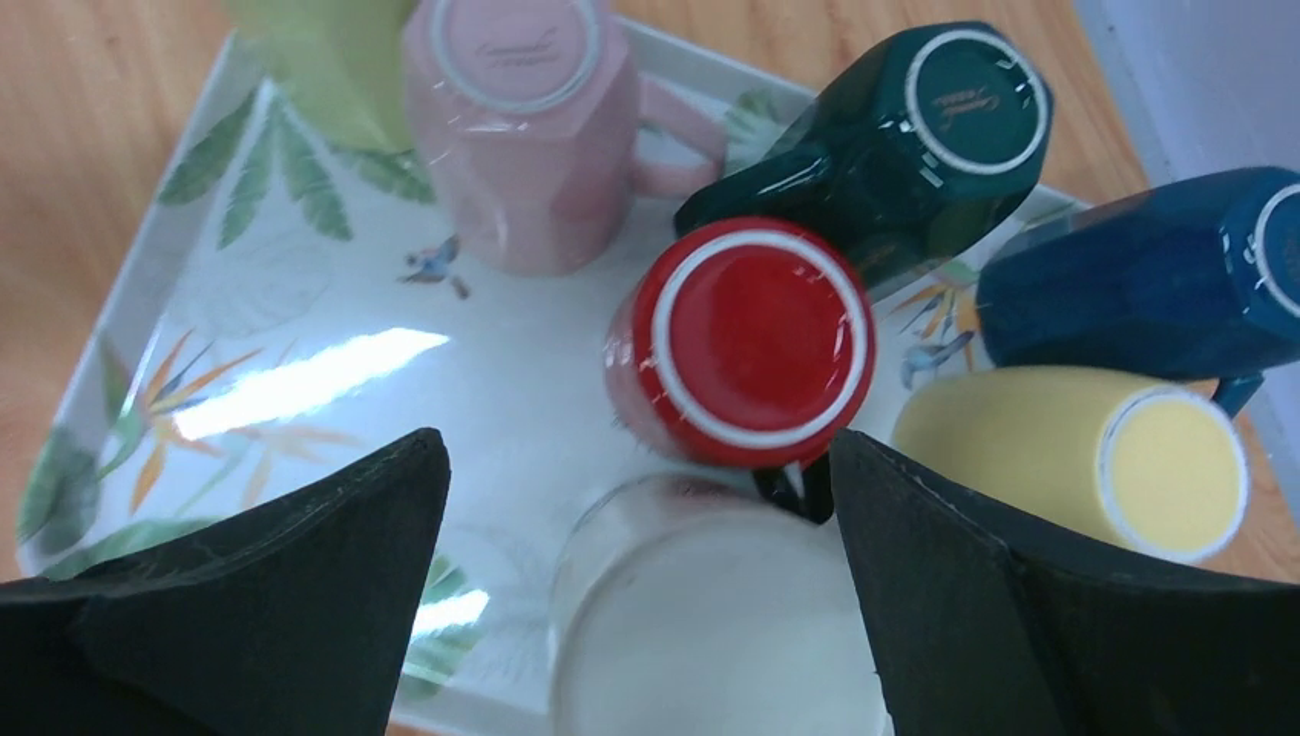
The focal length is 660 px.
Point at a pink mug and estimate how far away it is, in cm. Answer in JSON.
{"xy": [529, 98], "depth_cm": 18.1}
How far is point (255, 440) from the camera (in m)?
0.270
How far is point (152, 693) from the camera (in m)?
0.062
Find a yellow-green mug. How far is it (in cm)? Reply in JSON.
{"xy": [1098, 448], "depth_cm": 20.6}
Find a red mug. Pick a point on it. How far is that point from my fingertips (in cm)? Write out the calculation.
Where the fingertips would meet: pixel (617, 443), depth: about 14.9 cm
Red mug: pixel (742, 330), depth: about 21.0 cm
Forward = object depth - fingertip depth = 21.0 - 14.9 = 6.1 cm
Right of the fingertips: about 3.7 cm
Down from the fingertips: about -2.9 cm
Straight-line distance = sqrt(forward^2 + right^2 + down^2) = sqrt(6.1^2 + 3.7^2 + (-2.9)^2) = 7.7 cm
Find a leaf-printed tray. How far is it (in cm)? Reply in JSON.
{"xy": [304, 333], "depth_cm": 27.6}
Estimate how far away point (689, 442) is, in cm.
20.8
